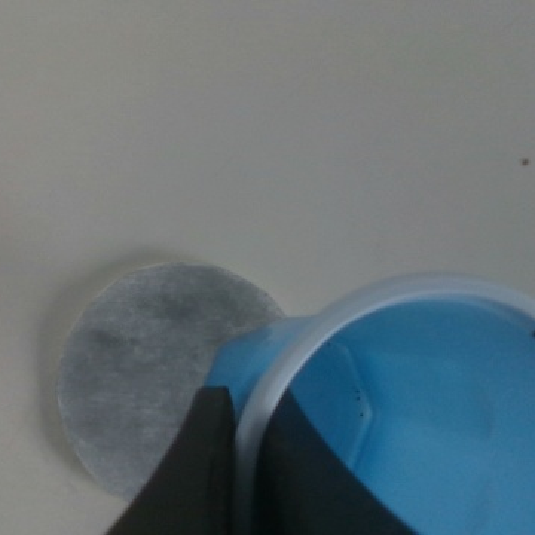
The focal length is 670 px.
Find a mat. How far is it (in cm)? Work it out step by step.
Location: (137, 364)
Edges: (72, 448), (220, 268)
Size in the image = sqrt((220 - 72)^2 + (448 - 268)^2) = 233 px
Actual size: about 8.3 cm
Depth = focal length * actual size / size in the image = 670 * 8.3 / 233 = 23.9 cm
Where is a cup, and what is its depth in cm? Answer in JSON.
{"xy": [465, 401], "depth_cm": 17.0}
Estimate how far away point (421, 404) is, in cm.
17.5
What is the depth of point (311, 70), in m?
0.27
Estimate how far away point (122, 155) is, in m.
0.25
